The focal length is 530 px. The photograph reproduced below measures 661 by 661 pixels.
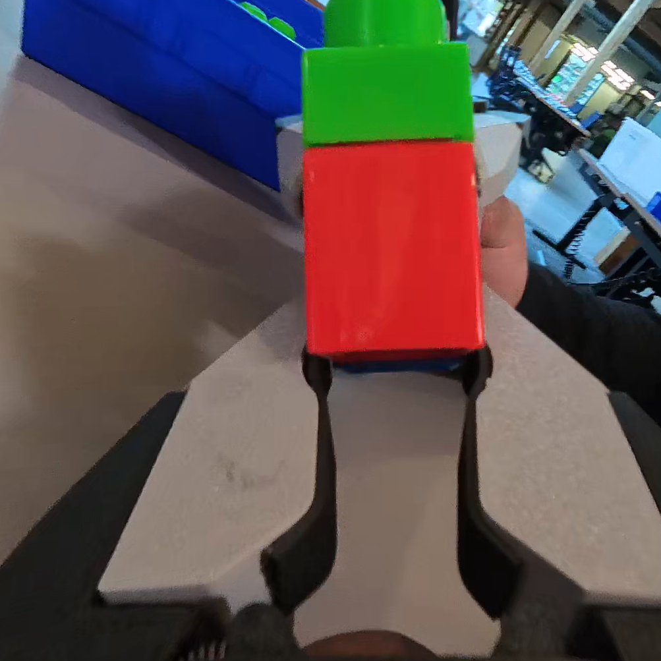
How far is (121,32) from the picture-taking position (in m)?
0.358

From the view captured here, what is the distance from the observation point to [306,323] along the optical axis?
108 mm

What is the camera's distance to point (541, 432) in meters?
0.081

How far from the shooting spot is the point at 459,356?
10.2cm

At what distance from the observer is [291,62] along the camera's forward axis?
0.351 metres

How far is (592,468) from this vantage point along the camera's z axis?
0.243 ft

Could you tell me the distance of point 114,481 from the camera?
8.1 centimetres

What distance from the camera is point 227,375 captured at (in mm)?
100

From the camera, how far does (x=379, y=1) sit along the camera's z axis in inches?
3.98
